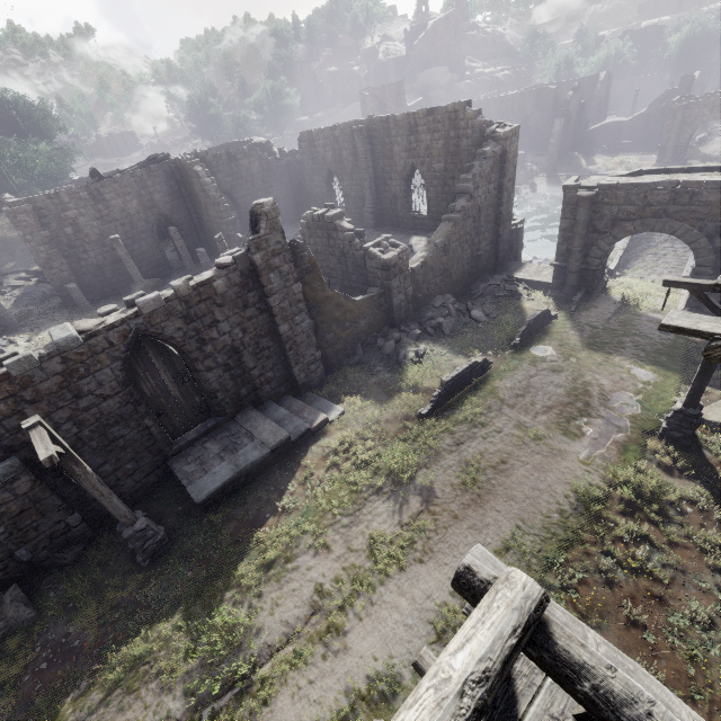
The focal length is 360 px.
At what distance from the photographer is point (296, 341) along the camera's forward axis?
42.9ft

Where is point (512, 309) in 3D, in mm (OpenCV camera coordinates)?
(7782, -2633, 18516)

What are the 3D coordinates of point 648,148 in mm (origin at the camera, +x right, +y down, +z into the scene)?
(35381, -26103, 44312)

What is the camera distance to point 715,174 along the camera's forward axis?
1470cm

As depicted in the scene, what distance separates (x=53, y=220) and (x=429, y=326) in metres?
23.9

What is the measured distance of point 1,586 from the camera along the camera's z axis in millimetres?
9227

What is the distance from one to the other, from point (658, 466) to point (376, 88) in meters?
55.6

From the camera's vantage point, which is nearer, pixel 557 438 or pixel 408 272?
pixel 557 438

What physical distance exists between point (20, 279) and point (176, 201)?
13.8 m

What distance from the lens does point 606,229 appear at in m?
16.5

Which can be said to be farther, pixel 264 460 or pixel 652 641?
pixel 264 460

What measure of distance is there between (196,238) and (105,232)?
5977 millimetres

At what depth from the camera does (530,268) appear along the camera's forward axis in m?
21.4

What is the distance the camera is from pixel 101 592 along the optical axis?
29.4 ft

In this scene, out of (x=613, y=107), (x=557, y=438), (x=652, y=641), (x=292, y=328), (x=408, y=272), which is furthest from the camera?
(x=613, y=107)

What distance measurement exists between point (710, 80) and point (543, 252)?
72.9 meters

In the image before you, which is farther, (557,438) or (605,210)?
(605,210)

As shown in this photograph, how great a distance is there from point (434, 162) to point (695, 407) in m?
18.7

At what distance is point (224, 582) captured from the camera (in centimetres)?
852

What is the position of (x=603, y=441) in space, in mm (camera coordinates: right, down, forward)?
(6934, 2301, 10297)

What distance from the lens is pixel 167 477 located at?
38.1ft

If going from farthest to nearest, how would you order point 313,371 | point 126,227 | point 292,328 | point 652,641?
point 126,227
point 313,371
point 292,328
point 652,641

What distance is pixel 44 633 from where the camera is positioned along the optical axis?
27.6ft
